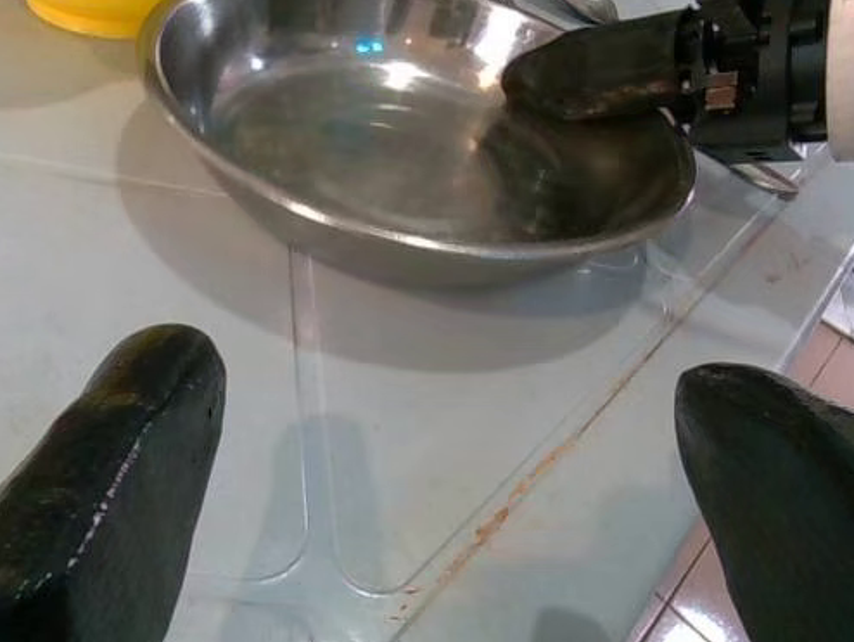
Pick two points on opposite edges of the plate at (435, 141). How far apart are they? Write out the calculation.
Real span ~ 14.8 cm
Endpoints: (154, 33), (662, 229)
Span in the image = sqrt((662 - 154)**2 + (229 - 33)**2) = 544 px
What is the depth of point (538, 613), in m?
0.130
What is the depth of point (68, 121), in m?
0.204
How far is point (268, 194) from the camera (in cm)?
16.3
